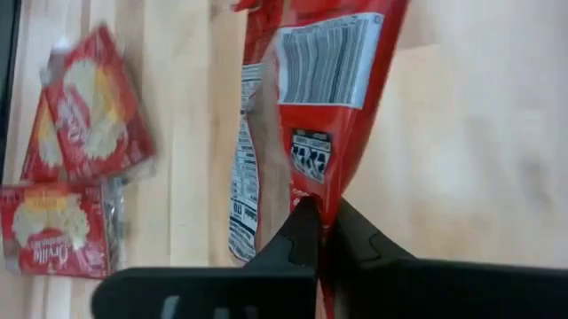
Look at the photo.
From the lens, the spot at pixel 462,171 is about 0.186 m away.
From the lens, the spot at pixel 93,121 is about 0.296 m away.
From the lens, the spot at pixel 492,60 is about 0.192 m away.
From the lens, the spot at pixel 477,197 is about 0.180 m away.
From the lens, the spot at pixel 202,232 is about 0.244 m away.
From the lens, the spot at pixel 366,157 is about 0.208 m away.
